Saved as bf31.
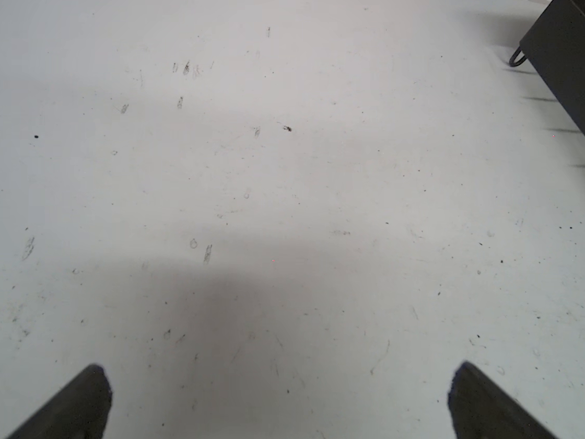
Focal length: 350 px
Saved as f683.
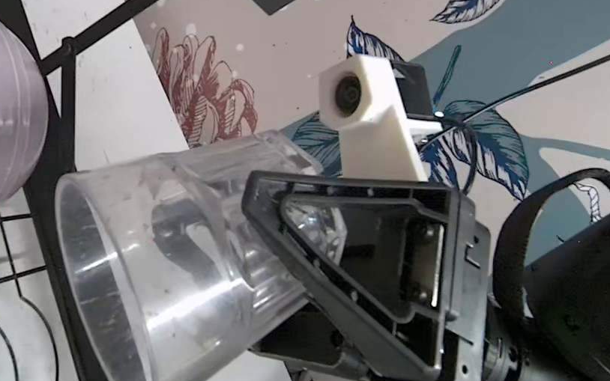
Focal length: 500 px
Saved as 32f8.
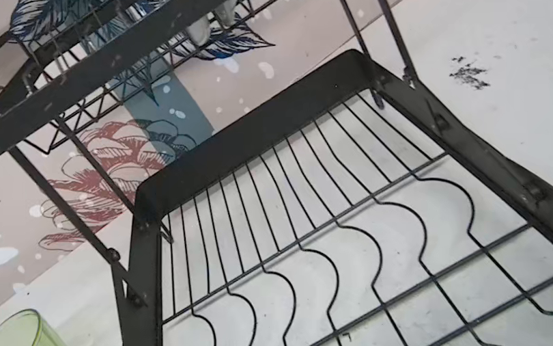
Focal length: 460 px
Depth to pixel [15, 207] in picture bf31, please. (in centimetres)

about 20 centimetres

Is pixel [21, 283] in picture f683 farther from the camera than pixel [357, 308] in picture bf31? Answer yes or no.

yes

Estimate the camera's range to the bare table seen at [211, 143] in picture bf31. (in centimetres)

about 25 centimetres

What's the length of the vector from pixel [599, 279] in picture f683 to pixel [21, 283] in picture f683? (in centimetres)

about 31 centimetres

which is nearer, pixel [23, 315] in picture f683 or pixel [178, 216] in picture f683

pixel [178, 216] in picture f683

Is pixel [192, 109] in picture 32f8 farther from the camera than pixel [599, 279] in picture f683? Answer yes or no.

yes

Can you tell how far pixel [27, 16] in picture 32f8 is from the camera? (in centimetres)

about 54 centimetres

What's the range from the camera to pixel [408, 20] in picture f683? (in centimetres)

about 69 centimetres

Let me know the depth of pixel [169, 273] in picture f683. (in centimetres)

about 16 centimetres

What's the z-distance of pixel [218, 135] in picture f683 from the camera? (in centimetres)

about 76 centimetres

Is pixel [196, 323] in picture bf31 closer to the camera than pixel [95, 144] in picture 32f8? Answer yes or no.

yes

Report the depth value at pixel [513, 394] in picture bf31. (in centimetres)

about 21 centimetres

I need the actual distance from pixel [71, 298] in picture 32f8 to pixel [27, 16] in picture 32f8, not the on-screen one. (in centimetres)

about 34 centimetres

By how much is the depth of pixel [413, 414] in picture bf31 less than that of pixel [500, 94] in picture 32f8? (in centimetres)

26 centimetres

